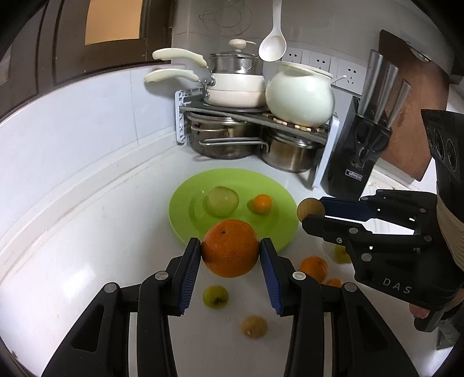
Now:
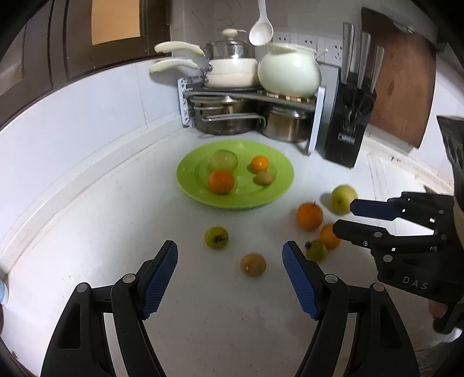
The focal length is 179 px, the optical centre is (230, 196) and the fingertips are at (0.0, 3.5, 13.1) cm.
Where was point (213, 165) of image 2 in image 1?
[211, 204]
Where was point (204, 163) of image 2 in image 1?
[200, 197]
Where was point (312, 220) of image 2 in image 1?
[317, 273]
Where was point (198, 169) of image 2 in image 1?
[193, 204]
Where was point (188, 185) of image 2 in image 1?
[182, 227]
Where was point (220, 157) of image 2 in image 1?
[219, 196]
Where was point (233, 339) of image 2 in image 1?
out of view
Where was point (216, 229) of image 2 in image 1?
[216, 291]
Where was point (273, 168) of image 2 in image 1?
[276, 209]
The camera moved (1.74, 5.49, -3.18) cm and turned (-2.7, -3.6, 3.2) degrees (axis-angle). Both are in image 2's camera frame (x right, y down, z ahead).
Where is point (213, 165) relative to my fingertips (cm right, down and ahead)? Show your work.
In image 1: (211, 204)
Lens distortion: small
With the camera's turn undone = (211, 204) rotated by (2.7, 3.6, -3.2) degrees = (223, 196)
Shift in y = 196 - 165 = 31 px
Pixels from centre = 196 - 196 = 0 px
Depth = (focal length * move down - pixels from centre * move ahead) / shift = (179 * 5.49 - 0 * (-3.18)) / 31 = (982.71 - 0) / 31 = 982.71 / 31 = 31.7 cm
Right of the camera = (x - centre x) * depth / focal length = (213 - 230) * 31.7 / 179 = -3.0 cm
Down from the camera = (y - centre y) * depth / focal length = (165 - 196) * 31.7 / 179 = -5.5 cm
Offset = (right, down, depth) - fingertips = (-3.0, -5.5, 31.7) - (0.0, 3.5, 13.1) = (-3.0, -9.0, 18.6) cm
Between the fingers? no
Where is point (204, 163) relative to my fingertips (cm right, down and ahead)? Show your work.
In image 1: (200, 197)
Lens distortion: small
With the camera's turn undone = (200, 197) rotated by (2.7, 3.6, -3.2) degrees = (211, 190)
Shift in y = 190 - 163 = 27 px
Pixels from centre = 190 - 196 = -6 px
Depth = (focal length * move down - pixels from centre * move ahead) / shift = (179 * 5.49 - (-6) * (-3.18)) / 27 = (982.71 - 19.08) / 27 = 963.63 / 27 = 35.7 cm
Right of the camera = (x - centre x) * depth / focal length = (204 - 230) * 35.7 / 179 = -5.2 cm
Down from the camera = (y - centre y) * depth / focal length = (163 - 196) * 35.7 / 179 = -6.6 cm
Offset = (right, down, depth) - fingertips = (-5.2, -6.6, 35.7) - (0.0, 3.5, 13.1) = (-5.2, -10.1, 22.6) cm
Between the fingers? no
